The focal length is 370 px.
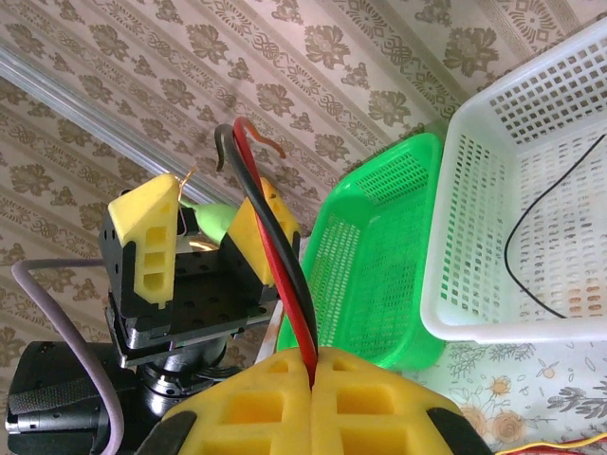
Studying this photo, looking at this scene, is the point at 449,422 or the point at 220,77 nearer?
the point at 449,422

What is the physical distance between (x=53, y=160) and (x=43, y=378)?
2.192 feet

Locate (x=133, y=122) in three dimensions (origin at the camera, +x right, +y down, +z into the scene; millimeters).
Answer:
(-376, -227, 799)

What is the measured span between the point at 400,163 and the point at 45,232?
2.218ft

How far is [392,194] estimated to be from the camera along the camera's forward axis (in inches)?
26.78

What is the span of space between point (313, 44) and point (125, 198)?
1.450 feet

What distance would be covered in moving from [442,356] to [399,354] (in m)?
0.101

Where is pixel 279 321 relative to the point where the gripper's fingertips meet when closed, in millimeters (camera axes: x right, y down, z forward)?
(-60, 171, 715)

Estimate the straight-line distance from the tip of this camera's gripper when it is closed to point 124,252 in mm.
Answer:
116

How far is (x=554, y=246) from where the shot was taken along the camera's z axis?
0.404m

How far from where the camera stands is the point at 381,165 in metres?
0.641

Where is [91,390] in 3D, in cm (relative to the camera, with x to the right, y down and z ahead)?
(-13.7, 10.4, 23.4)

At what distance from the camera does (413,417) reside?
0.061 metres

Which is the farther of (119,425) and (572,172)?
(572,172)

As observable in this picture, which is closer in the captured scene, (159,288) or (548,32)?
(159,288)

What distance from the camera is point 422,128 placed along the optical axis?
59.3cm

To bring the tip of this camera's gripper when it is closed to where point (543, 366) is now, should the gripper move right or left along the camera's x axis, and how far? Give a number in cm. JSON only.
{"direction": "right", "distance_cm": 22.7}

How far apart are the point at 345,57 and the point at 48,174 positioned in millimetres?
624

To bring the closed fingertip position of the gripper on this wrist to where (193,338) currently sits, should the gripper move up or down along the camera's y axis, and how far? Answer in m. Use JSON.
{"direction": "down", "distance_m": 0.028}

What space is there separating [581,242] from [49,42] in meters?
0.893

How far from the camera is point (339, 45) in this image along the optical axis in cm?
52.3

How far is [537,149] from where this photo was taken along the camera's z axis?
0.498 metres

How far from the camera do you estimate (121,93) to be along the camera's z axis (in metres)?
0.735

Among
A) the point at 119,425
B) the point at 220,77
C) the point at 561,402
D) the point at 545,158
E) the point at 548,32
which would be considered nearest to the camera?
the point at 119,425

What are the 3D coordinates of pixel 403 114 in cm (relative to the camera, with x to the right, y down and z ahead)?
(15.3, -17.8, 58.2)

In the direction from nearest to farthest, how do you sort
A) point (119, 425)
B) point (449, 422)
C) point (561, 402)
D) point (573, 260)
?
point (449, 422) < point (119, 425) < point (561, 402) < point (573, 260)

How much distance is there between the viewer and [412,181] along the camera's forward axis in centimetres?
64.0
